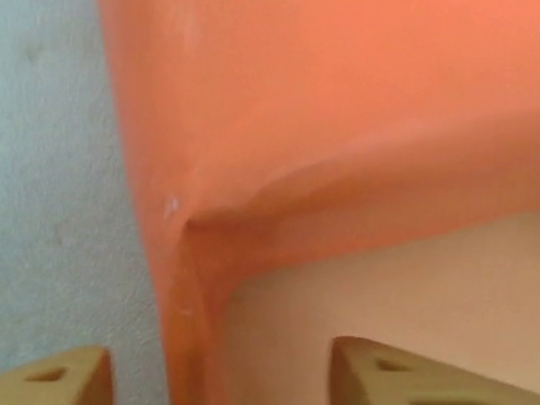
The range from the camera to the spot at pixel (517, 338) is 13.8 centimeters.
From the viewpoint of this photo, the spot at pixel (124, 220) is 13.0 centimeters away.
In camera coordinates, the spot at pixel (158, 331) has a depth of 12.6 centimeters.
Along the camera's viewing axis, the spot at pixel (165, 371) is 12.3 centimeters out.
